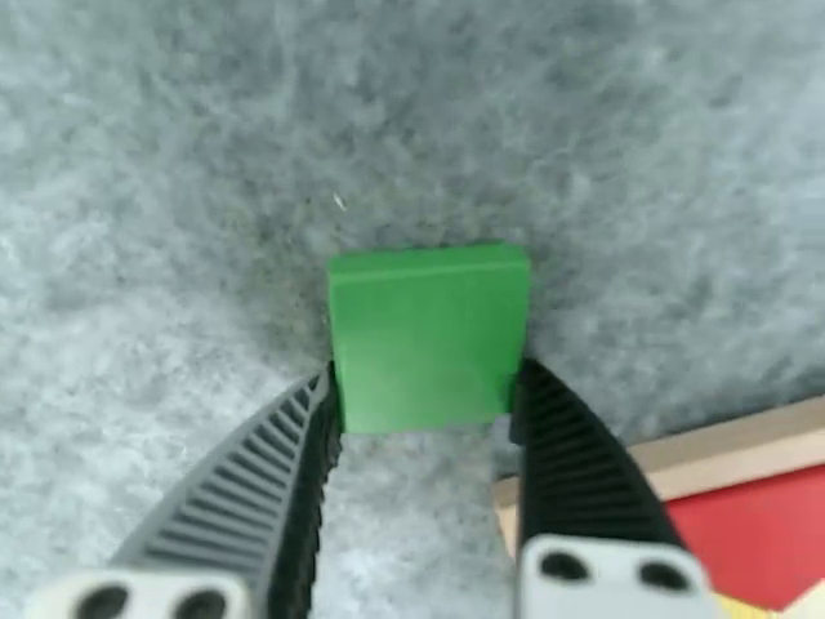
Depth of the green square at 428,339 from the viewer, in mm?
About 104 mm.
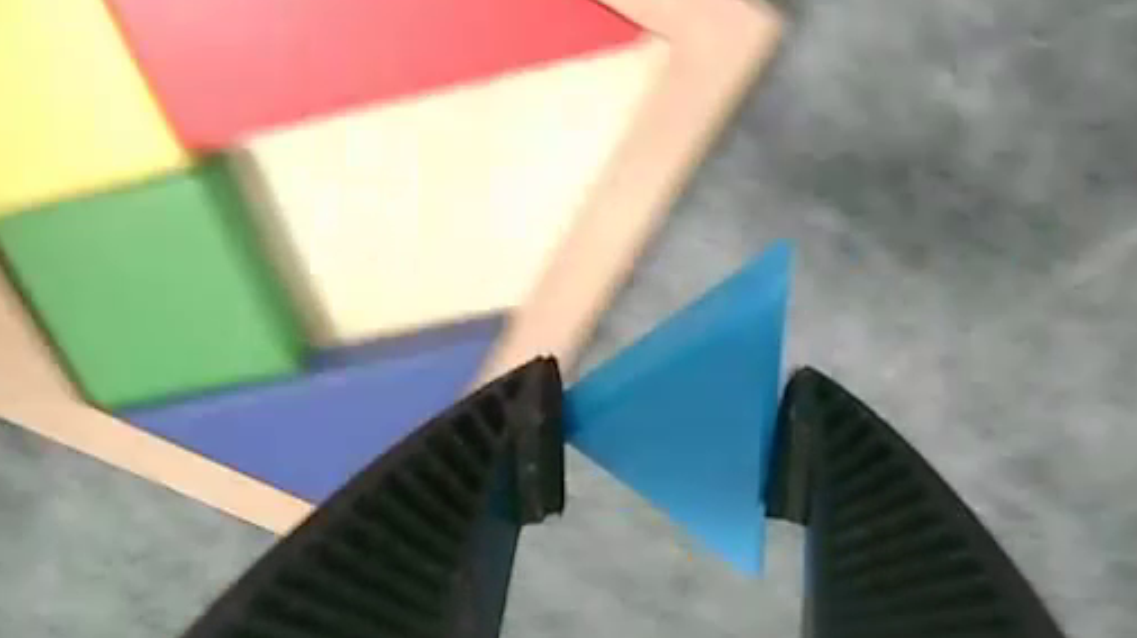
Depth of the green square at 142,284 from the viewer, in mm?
About 153 mm.
